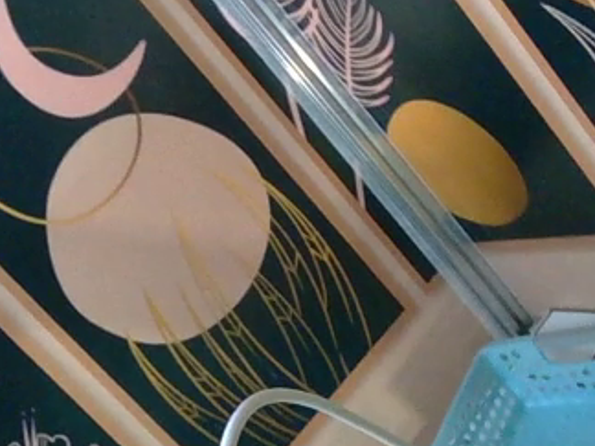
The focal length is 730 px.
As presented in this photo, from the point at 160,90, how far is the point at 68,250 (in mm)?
203

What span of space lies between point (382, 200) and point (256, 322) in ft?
0.724

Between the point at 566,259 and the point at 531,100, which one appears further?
the point at 566,259

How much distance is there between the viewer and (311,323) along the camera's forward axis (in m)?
0.859

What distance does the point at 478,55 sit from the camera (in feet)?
2.241

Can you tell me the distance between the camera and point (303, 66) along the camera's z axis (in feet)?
2.776

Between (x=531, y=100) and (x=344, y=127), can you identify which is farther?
(x=344, y=127)

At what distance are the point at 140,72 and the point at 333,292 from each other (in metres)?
0.339

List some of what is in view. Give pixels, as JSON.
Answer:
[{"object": "thin white wire", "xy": [373, 428]}]

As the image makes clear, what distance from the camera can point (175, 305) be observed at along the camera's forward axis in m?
0.787

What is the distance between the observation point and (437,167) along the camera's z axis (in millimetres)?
852

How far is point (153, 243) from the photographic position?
2.556 ft

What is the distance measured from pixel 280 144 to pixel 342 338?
242 millimetres

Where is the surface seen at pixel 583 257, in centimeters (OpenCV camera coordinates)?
(29.6, 3.7, 79.8)

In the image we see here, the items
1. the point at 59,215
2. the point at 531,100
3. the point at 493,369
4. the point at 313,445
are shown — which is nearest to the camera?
the point at 531,100

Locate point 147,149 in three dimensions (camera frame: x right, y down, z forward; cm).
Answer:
(-16.4, -8.0, 78.2)

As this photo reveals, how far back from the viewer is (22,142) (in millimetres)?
721

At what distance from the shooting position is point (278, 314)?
0.841 m
